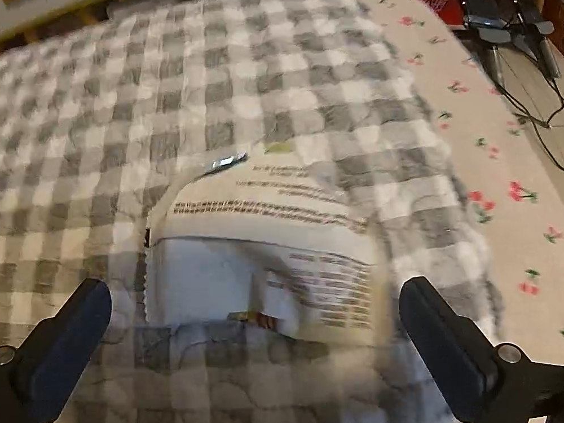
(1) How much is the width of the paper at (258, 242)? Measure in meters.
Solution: 0.090 m
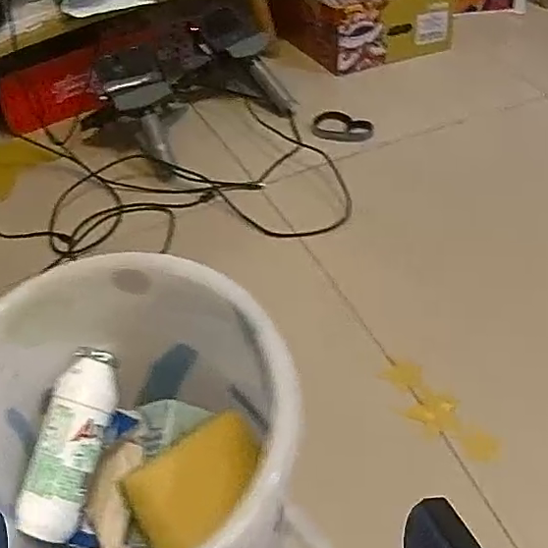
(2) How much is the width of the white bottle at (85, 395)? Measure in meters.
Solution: 0.037 m
